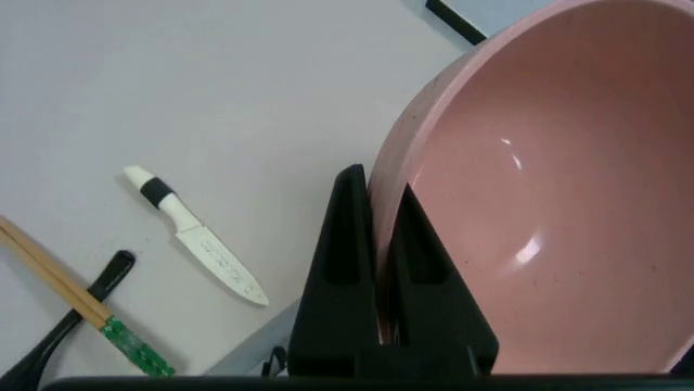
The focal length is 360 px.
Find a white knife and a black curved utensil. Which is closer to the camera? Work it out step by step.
White knife: at (196, 237), depth ≈ 34.4 cm
Black curved utensil: at (112, 275), depth ≈ 30.9 cm
Depths: 30.9 < 34.4
Answer: black curved utensil
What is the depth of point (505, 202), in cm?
15.3
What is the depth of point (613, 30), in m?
0.10
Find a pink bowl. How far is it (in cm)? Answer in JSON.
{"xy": [538, 146], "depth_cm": 14.8}
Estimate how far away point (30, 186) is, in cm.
33.9
